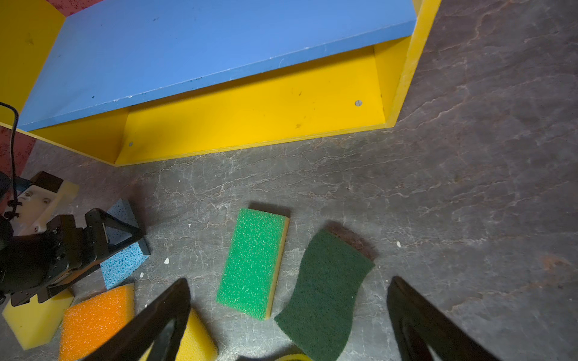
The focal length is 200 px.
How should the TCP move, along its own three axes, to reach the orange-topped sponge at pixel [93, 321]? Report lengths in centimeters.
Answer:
Left by 27.7 cm, down by 22.3 cm, forward by 11.5 cm.
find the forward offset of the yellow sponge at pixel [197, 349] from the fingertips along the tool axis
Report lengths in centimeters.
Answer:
6.5 cm.
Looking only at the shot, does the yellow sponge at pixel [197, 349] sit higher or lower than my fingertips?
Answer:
Lower.
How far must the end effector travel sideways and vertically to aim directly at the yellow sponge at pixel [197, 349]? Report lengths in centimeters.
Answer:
Left by 10.0 cm, down by 18.8 cm.
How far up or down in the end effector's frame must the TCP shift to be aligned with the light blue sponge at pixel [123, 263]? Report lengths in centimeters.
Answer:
Down by 17.1 cm.
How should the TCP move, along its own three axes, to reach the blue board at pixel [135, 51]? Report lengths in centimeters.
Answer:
Left by 17.7 cm, up by 10.2 cm, forward by 22.1 cm.
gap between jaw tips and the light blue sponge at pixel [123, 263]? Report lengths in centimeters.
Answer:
34.5 cm.
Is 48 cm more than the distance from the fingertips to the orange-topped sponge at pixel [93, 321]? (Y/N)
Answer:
Y.
